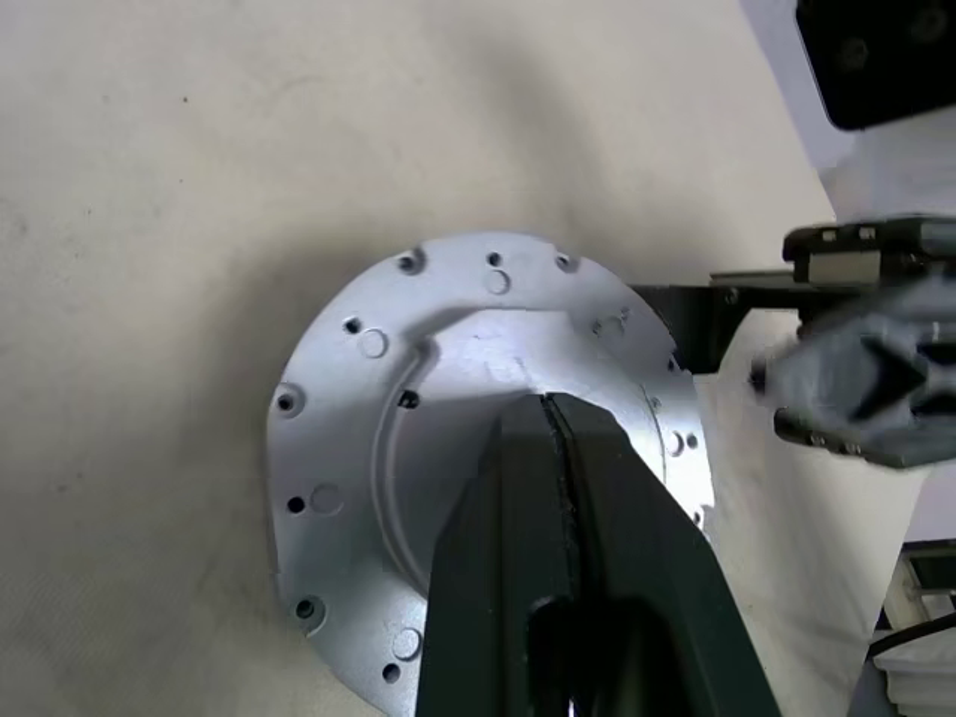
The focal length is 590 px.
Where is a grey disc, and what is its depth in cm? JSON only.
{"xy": [472, 321], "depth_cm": 11.3}
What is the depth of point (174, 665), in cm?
10.6
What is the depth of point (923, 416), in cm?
12.7
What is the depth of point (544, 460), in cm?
7.2
